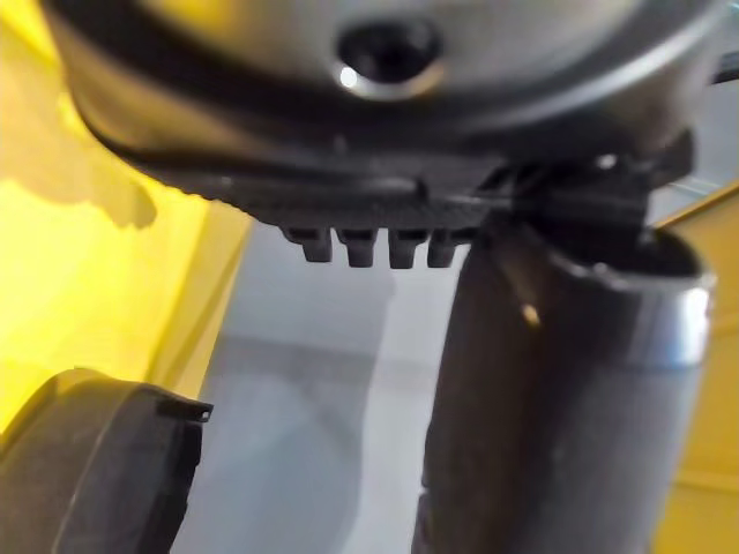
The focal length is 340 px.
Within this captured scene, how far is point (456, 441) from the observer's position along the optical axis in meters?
0.07

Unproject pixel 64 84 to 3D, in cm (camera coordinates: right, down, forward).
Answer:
(-13.9, -9.2, 14.8)

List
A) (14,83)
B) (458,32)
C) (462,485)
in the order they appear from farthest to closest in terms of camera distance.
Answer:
1. (14,83)
2. (462,485)
3. (458,32)

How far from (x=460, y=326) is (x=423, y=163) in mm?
32

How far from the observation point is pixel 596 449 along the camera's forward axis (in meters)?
0.04

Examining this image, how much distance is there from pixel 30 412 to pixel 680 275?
0.805ft

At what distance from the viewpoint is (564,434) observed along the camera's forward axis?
4.5 centimetres

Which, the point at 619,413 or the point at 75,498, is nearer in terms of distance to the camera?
the point at 619,413

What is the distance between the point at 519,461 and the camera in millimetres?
49

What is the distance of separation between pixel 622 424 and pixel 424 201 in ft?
0.14

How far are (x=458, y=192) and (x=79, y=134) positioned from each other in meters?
0.20

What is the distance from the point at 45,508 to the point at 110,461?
0.04m

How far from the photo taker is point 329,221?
0.244ft

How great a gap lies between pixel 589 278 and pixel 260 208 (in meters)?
0.06

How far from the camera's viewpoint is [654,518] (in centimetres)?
4.7

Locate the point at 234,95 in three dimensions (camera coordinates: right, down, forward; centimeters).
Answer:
(-1.9, -2.6, 4.5)

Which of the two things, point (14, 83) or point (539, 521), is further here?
point (14, 83)

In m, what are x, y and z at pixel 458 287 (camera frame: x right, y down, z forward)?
(0.015, -0.001, 0.068)

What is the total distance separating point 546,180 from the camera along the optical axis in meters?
0.05

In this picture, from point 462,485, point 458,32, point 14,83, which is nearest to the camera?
point 458,32

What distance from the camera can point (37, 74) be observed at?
13.2 cm

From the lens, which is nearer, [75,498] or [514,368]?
[514,368]

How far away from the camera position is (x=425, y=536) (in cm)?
7.7
